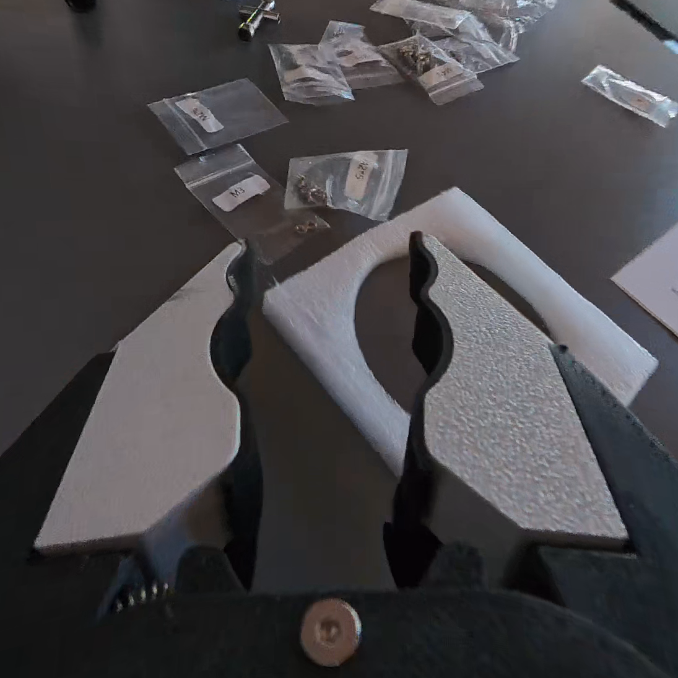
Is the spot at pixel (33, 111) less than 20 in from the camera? Yes
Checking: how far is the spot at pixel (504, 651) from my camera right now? ~2.1 in
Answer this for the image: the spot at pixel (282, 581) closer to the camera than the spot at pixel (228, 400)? No
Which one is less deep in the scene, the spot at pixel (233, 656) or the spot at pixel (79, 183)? The spot at pixel (233, 656)
